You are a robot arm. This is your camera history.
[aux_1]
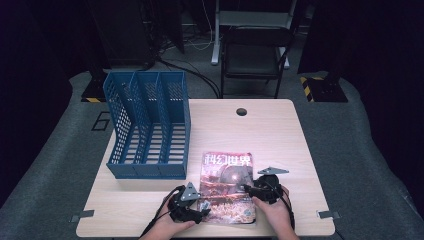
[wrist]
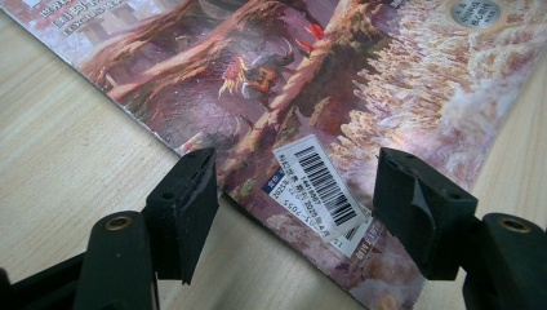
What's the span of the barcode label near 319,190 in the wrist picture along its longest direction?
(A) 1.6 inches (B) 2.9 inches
(A)

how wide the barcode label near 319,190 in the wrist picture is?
0.7 inches

